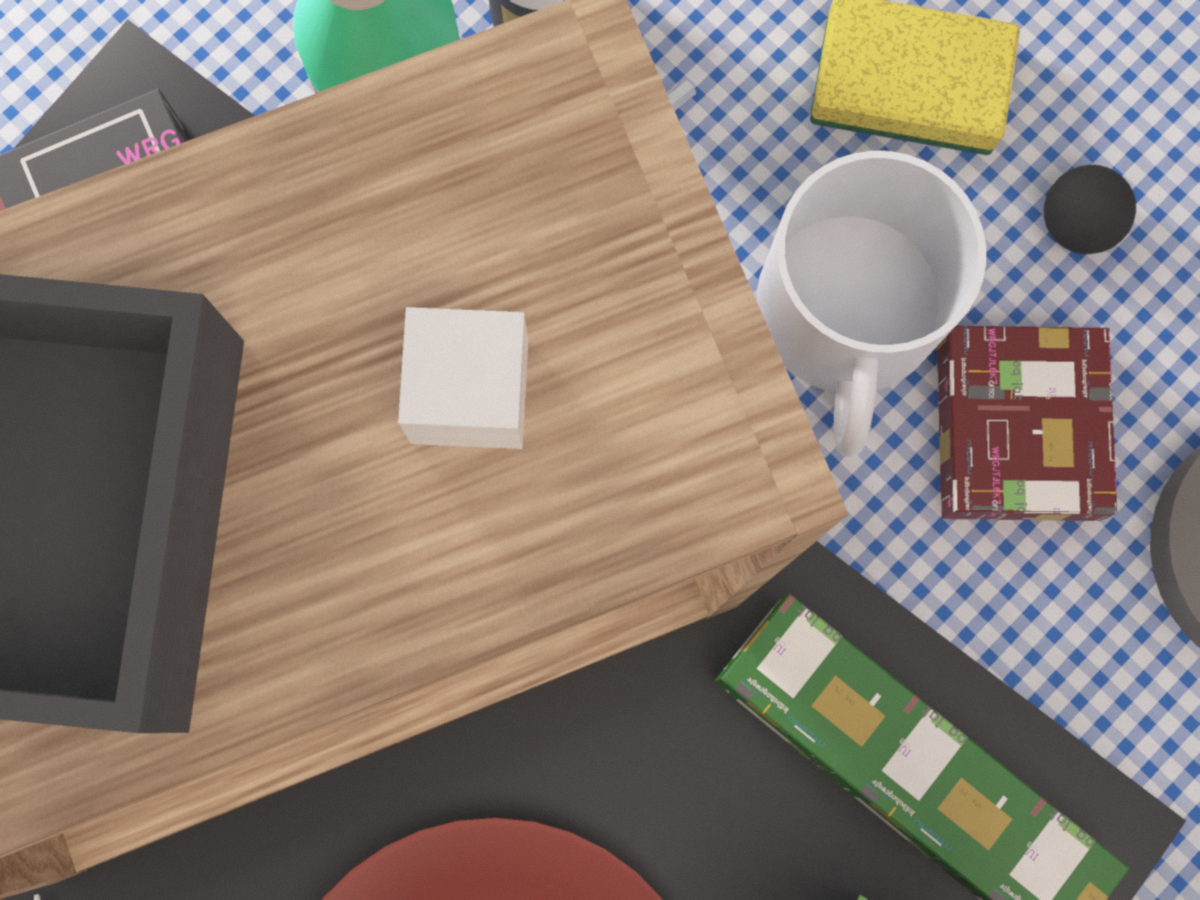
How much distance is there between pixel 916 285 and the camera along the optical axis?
0.72 metres

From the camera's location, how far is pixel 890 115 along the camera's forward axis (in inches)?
28.20

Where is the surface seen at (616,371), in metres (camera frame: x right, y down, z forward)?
(0.004, -0.020, 0.404)

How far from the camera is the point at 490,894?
2.200 feet

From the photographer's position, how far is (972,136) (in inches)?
28.33

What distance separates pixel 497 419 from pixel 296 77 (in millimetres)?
422

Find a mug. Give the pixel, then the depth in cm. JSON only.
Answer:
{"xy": [869, 278], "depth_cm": 72.4}

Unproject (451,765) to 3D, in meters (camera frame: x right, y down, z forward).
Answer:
(-0.064, 0.136, 0.687)

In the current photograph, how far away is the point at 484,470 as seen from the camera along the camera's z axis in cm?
39.9

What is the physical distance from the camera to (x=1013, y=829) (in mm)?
645

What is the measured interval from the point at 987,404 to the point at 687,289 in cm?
32.0

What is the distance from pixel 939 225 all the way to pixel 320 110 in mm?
350

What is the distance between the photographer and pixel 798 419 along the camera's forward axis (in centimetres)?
40.2

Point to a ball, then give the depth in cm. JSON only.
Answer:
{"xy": [1089, 209], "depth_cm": 69.5}

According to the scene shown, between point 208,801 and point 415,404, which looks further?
point 208,801

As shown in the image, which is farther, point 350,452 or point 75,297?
point 350,452

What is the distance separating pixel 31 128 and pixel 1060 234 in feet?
1.54

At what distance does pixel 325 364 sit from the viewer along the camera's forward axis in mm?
404

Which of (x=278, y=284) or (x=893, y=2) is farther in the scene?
(x=893, y=2)
